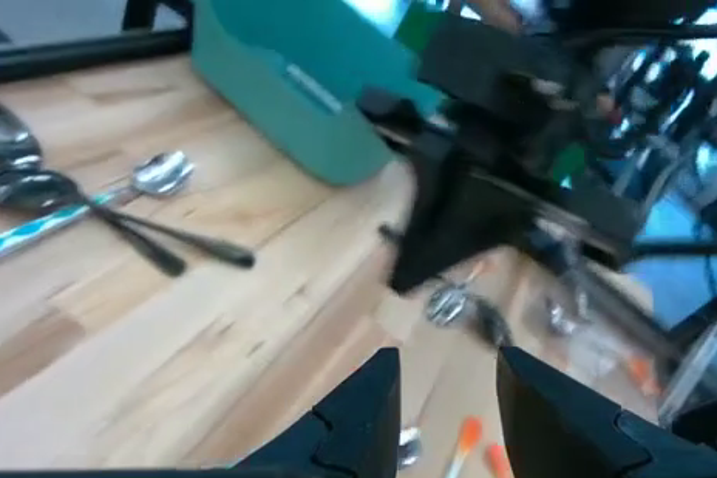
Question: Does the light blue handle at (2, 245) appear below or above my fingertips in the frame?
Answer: Above.

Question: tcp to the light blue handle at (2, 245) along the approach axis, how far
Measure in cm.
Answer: Around 21.1 centimeters.

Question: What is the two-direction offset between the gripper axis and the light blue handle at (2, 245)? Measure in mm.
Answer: Left 269 millimeters; down 30 millimeters.

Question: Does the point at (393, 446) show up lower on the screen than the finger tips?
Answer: Yes.

